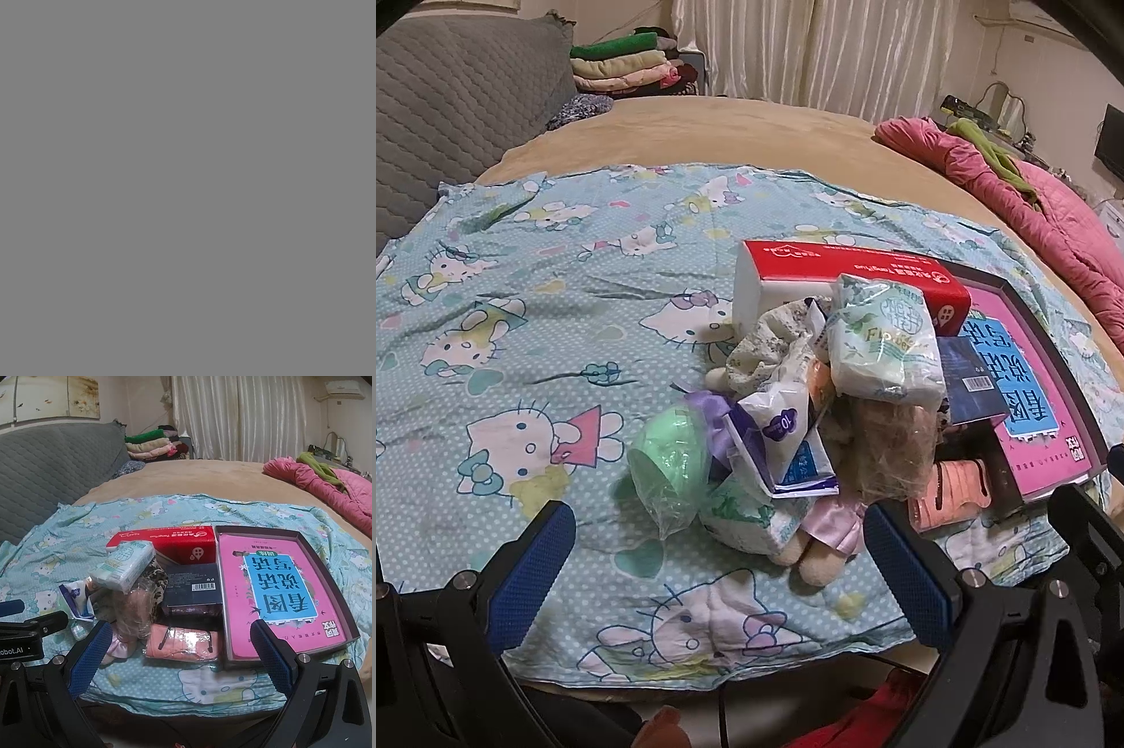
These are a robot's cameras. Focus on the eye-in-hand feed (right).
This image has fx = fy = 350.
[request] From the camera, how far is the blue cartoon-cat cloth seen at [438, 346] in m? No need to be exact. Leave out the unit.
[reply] 0.24
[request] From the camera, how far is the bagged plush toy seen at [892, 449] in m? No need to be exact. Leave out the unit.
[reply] 0.17
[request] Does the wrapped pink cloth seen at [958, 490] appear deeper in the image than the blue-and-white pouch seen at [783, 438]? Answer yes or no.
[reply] Yes.
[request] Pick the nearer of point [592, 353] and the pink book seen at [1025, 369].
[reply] point [592, 353]
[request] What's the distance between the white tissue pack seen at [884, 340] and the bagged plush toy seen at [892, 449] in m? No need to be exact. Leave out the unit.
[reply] 0.06
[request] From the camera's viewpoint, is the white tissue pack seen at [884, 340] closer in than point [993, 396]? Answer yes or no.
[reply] Yes.
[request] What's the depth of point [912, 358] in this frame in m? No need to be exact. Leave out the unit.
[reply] 0.15
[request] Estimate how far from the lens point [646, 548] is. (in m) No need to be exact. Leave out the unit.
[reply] 0.17
